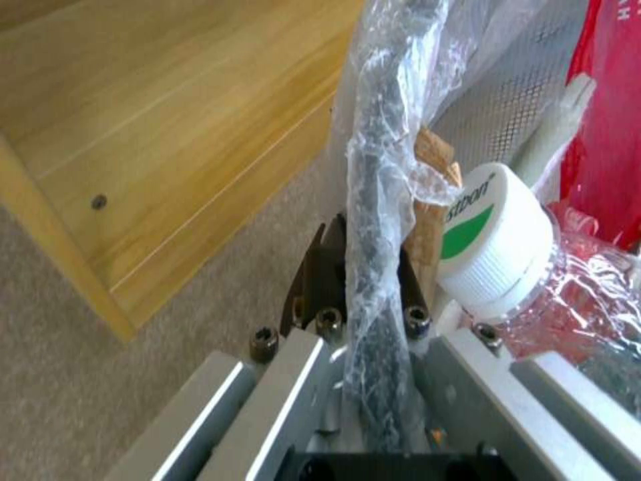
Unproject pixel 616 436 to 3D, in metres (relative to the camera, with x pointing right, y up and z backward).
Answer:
(0.058, -0.028, -0.063)

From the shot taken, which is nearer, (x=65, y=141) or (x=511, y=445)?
(x=511, y=445)

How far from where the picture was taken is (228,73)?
1.333 ft

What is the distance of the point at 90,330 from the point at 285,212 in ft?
0.81

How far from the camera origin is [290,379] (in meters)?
0.08

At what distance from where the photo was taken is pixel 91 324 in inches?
13.73

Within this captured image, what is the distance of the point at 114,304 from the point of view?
29.7 cm

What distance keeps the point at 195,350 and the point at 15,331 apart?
18.1cm

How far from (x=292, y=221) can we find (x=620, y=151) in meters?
0.35

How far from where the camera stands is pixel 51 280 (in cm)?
35.7

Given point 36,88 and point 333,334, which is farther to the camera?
point 36,88

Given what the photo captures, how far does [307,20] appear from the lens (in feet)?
1.57

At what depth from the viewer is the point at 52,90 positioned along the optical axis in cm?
34.5

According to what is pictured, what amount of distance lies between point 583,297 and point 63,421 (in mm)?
423

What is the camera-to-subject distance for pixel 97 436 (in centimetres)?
31.2

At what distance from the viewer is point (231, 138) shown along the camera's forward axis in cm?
36.9

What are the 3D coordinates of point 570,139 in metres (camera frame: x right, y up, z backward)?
(0.135, 0.041, -0.172)

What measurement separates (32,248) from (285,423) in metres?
0.44

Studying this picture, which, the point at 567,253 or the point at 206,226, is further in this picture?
the point at 206,226

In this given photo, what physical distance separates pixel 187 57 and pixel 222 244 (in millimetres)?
179

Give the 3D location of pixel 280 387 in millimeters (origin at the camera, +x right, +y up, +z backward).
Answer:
(-9, -26, -77)

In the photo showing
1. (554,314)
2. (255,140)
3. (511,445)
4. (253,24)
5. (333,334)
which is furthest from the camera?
(253,24)

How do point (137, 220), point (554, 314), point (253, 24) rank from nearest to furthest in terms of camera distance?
point (554, 314), point (137, 220), point (253, 24)
